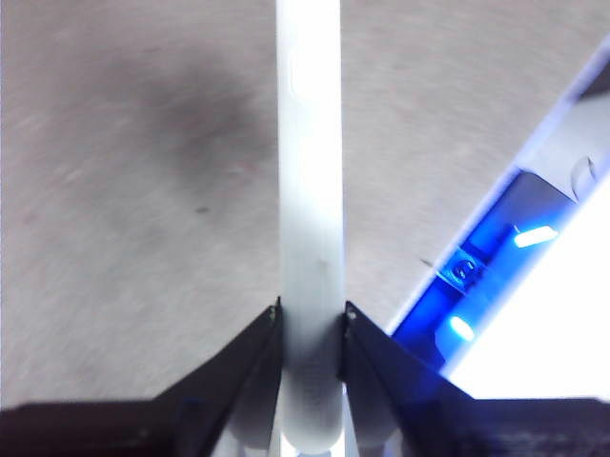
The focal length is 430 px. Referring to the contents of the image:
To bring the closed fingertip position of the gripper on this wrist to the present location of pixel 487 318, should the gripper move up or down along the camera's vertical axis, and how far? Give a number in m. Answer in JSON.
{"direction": "down", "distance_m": 0.034}

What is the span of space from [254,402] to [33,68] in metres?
0.327

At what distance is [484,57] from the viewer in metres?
0.296

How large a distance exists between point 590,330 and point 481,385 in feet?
0.268

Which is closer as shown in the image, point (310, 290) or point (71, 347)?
point (310, 290)

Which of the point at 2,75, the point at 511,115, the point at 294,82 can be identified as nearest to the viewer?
the point at 294,82

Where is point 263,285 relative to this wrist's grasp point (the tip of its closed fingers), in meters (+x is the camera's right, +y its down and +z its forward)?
(-0.033, 0.011, 0.162)

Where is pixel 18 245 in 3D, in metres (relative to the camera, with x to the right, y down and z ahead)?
(-0.207, 0.011, 0.306)

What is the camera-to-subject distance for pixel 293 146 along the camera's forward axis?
115mm

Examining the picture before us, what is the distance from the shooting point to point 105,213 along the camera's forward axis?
30.4 centimetres

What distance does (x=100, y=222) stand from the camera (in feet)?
0.997

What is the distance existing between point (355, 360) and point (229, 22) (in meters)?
0.276

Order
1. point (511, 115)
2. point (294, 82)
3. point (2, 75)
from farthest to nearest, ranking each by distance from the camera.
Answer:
point (2, 75), point (511, 115), point (294, 82)

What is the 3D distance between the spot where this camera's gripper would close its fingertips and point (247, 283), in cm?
16.9

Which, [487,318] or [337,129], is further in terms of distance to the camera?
[487,318]

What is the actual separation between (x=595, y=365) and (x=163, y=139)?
33.1 centimetres

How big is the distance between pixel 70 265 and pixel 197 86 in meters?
0.154

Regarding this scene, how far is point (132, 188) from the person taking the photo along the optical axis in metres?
0.304

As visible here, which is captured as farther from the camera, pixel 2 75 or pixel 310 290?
pixel 2 75

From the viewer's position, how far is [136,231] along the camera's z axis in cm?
30.2

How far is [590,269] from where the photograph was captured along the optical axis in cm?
28.9

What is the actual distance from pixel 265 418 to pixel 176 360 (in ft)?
0.686

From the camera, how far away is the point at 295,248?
0.381 ft

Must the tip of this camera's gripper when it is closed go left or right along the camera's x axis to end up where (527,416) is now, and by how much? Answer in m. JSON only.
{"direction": "right", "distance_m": 0.027}

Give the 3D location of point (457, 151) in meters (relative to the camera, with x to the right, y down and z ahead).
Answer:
(0.098, -0.052, 0.293)

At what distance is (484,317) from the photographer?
0.299m

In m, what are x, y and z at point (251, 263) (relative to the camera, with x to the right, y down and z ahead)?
(-0.042, 0.023, 0.296)
